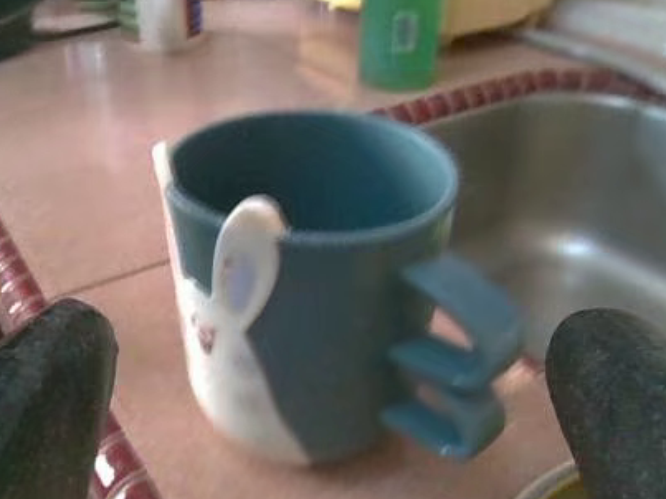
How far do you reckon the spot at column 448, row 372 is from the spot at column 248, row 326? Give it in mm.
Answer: 50 millimeters.
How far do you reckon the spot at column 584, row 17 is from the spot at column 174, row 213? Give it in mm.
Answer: 593 millimeters.
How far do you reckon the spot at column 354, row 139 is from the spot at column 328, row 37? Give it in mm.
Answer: 447 millimeters.
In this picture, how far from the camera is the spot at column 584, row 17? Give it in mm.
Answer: 651 millimeters.
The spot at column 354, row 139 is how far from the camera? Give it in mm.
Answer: 222 millimeters.
